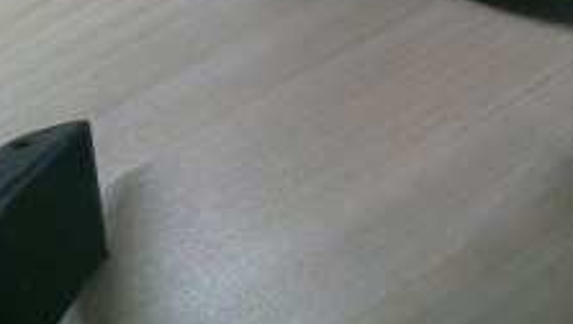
(1) dist the surface at [258, 286] to the surface at [355, 135]?
Solution: roughly 4.2 cm
(2) Roughly how far is the surface at [86, 155] from the surface at [50, 27] in the actual scene?
Solution: Around 7.6 cm, point to point.
(3) Is the surface at [412, 253] more distant from the camera than 20 cm? Answer yes or no.
Solution: no
